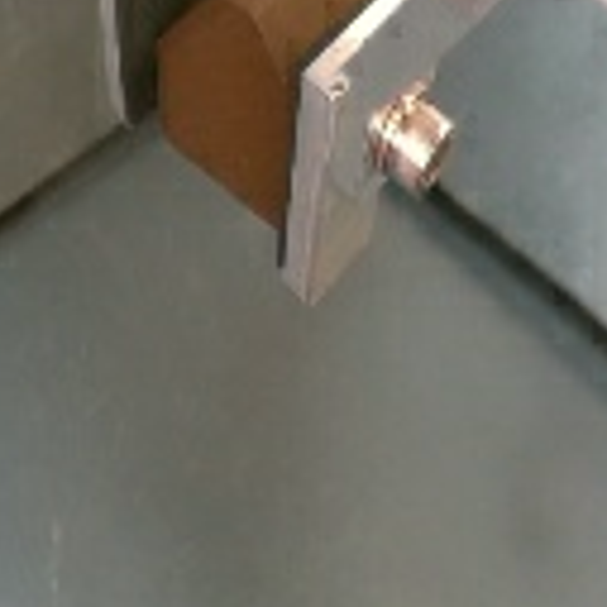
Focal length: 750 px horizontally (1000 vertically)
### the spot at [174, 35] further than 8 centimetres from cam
Yes

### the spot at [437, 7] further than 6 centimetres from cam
Yes

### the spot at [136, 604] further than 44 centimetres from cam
No

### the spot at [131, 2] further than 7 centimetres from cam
Yes

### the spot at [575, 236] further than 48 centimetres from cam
No

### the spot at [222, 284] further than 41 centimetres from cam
No

